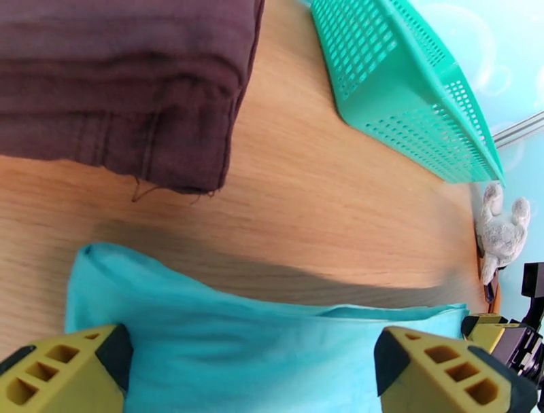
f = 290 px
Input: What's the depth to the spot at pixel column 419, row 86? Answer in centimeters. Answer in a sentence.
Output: The spot at pixel column 419, row 86 is at a depth of 15.2 centimeters.
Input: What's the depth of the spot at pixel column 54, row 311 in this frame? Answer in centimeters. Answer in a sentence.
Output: The spot at pixel column 54, row 311 lies at roughly 9.6 centimeters from the camera.
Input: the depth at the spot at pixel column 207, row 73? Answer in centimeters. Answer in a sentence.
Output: The distance between the lens and the spot at pixel column 207, row 73 is 9.4 centimeters.
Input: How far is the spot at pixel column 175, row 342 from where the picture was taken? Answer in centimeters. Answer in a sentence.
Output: Seen from the camera, the spot at pixel column 175, row 342 lies at a depth of 9.9 centimeters.
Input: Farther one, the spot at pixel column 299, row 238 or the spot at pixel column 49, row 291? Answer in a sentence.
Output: Comparing how far the spot at pixel column 299, row 238 and the spot at pixel column 49, row 291 are from the camera, the farther is the spot at pixel column 299, row 238.
